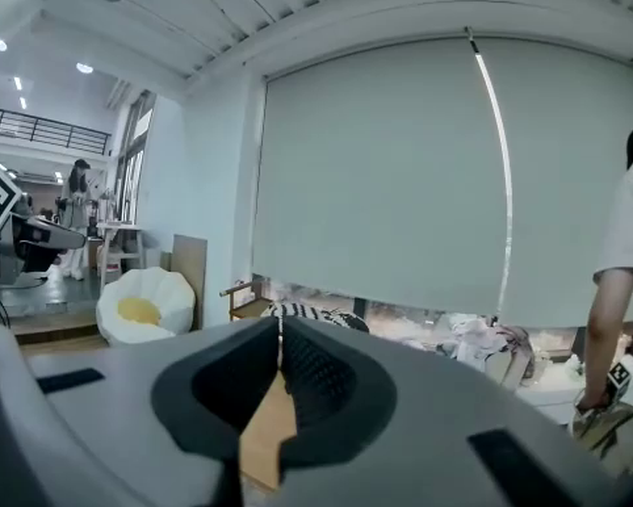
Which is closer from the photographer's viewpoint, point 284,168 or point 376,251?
point 376,251

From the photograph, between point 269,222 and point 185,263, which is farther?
point 185,263

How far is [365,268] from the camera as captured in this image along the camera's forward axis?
1.26 meters

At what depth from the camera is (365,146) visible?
1.17m

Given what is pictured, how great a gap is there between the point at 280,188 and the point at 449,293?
1.33 metres

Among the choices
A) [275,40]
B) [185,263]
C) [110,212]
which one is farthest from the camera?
[110,212]

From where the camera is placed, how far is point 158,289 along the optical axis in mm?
1537

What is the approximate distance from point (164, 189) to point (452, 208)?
277.8 cm

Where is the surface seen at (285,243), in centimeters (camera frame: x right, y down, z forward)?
(-23.0, -7.1, 147.5)

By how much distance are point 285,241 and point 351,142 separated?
842 mm

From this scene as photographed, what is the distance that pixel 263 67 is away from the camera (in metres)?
1.29

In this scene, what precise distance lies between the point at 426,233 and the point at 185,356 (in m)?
1.24

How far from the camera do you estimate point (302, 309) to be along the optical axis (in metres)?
1.06

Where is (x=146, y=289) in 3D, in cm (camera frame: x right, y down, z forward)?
(-158.5, 40.8, 149.1)

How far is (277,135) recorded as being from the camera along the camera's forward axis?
1.42m

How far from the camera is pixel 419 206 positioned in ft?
3.58

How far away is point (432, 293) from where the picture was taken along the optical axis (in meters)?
1.11

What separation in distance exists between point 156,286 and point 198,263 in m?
0.51

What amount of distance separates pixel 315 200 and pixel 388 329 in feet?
3.47

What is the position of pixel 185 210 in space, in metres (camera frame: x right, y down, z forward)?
(-1.304, -0.401, 1.691)

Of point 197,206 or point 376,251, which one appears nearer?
point 376,251

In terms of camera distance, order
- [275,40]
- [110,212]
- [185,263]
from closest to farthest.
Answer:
[275,40]
[185,263]
[110,212]

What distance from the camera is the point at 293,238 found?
1.44 metres
